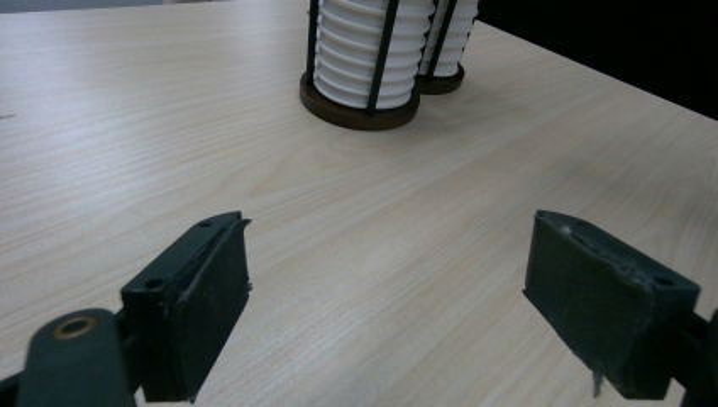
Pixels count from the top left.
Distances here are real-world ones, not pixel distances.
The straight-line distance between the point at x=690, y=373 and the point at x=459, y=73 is 36cm.
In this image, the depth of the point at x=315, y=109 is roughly 29cm.
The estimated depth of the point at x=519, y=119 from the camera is 35cm.
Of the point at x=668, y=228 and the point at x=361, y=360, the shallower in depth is the point at x=361, y=360.
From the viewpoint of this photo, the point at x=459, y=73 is 38cm away.
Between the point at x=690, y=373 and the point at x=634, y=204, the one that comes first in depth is the point at x=690, y=373.
